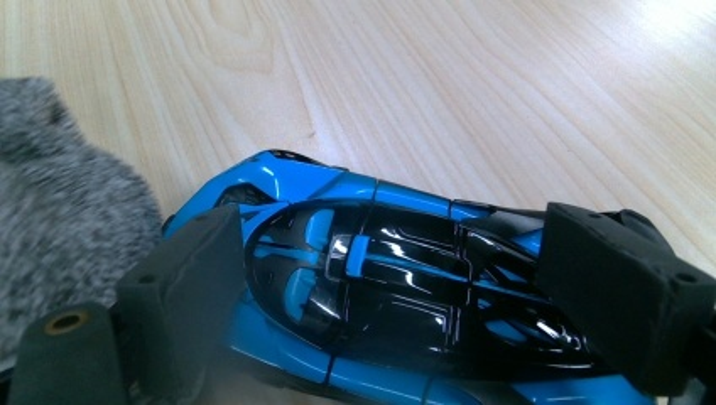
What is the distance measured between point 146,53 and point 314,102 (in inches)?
3.43

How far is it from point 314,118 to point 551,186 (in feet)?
0.336

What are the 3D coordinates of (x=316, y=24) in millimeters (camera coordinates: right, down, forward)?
(-21, -93, 191)

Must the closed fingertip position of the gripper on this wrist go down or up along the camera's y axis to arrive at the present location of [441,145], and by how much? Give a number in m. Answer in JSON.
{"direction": "up", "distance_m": 0.030}

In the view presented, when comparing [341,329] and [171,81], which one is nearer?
[341,329]

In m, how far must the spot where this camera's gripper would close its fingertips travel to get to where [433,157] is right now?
0.053

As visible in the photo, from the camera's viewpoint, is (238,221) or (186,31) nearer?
(238,221)

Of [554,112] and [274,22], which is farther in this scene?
[274,22]

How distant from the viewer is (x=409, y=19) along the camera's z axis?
0.196m

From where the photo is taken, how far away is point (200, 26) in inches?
7.32

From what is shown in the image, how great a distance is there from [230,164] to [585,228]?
0.123m

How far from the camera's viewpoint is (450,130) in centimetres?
16.1

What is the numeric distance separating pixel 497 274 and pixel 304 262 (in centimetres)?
5.2

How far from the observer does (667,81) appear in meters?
0.183

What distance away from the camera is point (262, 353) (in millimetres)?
92

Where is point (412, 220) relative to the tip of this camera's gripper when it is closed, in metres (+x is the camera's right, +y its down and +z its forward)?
(0.007, -0.001, -0.009)

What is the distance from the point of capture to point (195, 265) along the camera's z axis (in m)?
0.066

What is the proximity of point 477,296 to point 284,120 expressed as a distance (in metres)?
0.108

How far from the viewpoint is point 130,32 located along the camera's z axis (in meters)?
0.181

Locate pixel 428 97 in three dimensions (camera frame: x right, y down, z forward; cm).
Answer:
(3.3, -4.9, 17.0)

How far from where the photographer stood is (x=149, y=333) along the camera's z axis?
5.8cm

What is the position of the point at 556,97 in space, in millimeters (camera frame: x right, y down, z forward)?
(95, -50, 174)

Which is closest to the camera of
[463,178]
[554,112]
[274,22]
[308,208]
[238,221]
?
[238,221]

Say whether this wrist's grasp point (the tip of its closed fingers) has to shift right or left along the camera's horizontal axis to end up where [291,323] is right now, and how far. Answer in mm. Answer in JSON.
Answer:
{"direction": "left", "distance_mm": 26}

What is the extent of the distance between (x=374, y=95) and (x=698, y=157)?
14.5 centimetres

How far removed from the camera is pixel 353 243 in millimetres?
96

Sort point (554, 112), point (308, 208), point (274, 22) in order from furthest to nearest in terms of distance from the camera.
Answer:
point (274, 22) → point (554, 112) → point (308, 208)
